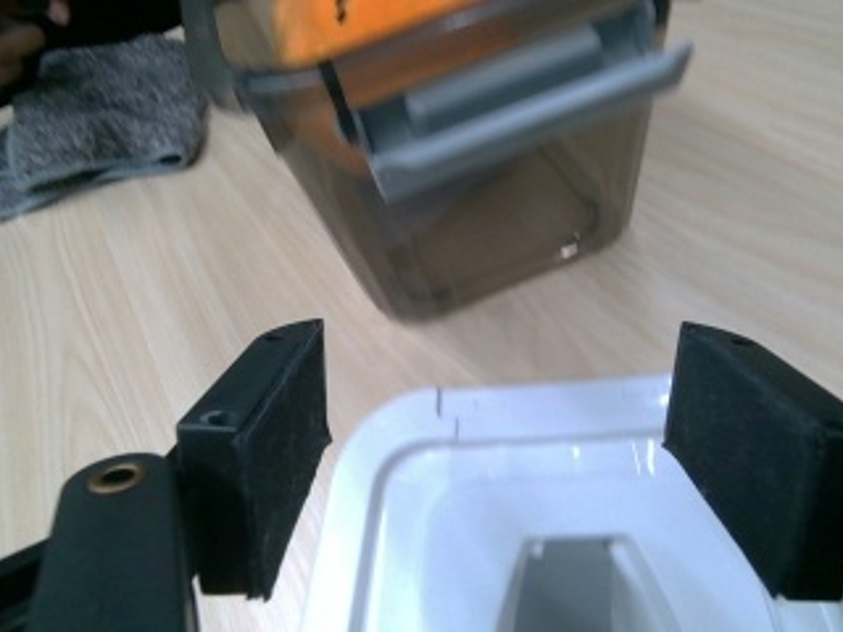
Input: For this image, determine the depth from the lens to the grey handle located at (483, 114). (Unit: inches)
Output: 6.4 inches
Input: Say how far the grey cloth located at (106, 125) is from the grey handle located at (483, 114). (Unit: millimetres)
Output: 325 millimetres
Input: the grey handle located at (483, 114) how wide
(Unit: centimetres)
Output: 2.6 centimetres
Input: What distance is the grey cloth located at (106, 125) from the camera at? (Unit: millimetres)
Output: 377 millimetres
